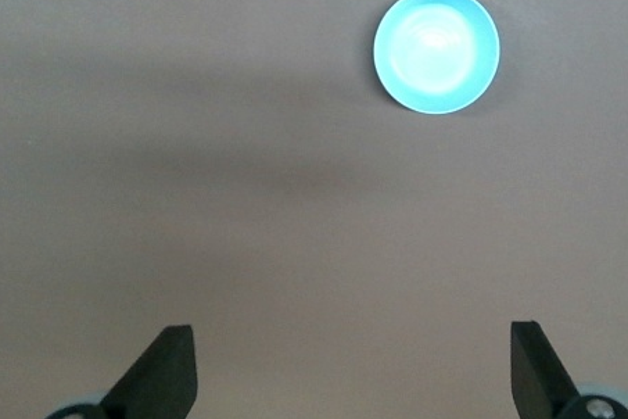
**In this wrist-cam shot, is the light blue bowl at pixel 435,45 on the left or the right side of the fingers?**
right

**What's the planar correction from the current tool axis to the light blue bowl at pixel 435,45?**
2.5 inches to the right, 4.2 inches up

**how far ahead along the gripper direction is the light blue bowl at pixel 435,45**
approximately 15.6 inches

